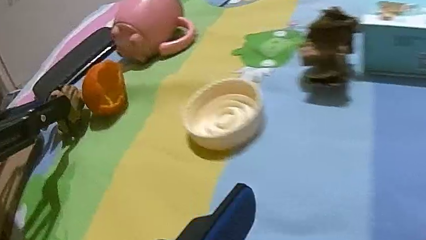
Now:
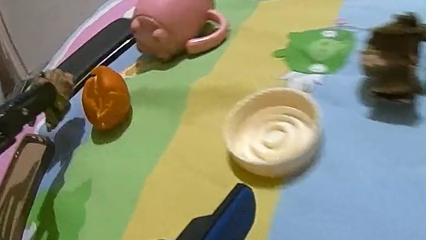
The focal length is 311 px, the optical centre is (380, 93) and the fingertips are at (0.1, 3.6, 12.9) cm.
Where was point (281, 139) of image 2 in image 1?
[230, 121]
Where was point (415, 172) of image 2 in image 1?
[341, 146]
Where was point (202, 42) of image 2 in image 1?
[172, 45]
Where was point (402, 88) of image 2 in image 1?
[330, 73]
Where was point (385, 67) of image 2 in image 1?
[318, 56]
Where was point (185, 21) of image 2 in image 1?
[157, 27]
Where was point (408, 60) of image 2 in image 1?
[336, 49]
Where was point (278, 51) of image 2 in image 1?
[236, 50]
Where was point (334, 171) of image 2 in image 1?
[272, 145]
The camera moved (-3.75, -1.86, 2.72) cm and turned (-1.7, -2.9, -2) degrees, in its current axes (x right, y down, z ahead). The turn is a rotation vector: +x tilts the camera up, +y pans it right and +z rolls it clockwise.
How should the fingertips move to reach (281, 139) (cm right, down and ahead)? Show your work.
Match in image 1: (230, 121)
Lens distortion: noticeable, but triangulation still works here
Corrected for the turn = (230, 121) rotated by (1.7, 2.9, 2) degrees = (249, 106)
Shift in y = 106 − 139 = -33 px
Pixels from centre = 106 − 93 = 13 px
Depth = (focal length × move down − pixels from centre × move ahead) / shift = (311 × (-1.86) − 13 × 2.72) / (-33) = (-578.46 − 35.36) / (-33) = -613.82 / (-33) = 18.6 cm
Right of the camera ≈ -6.2 cm
Down from the camera ≈ 2.9 cm
Offset = (right, down, depth) − fingertips = (-6.2, 2.9, 18.6) − (0.1, 3.6, 12.9) = (-6.3, -0.7, 5.7) cm
Between the fingers? no
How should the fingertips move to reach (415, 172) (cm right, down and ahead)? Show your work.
Match in image 1: (341, 146)
Lens distortion: small
Corrected for the turn = (341, 146) rotated by (1.7, 2.9, 2) degrees = (355, 135)
Shift in x = 355 − 415 = -60 px
Pixels from centre = 355 − 380 = -25 px
Depth = (focal length × move right − pixels from centre × move ahead) / shift = (311 × (-3.75) − (-25) × 2.72) / (-60) = (-1166.25 − (-68)) / (-60) = -1098.25 / (-60) = 18.3 cm
Right of the camera ≈ 2.2 cm
Down from the camera ≈ 4.8 cm
Offset = (right, down, depth) − fingertips = (2.2, 4.8, 18.3) − (0.1, 3.6, 12.9) = (2.1, 1.2, 5.4) cm
Between the fingers? no
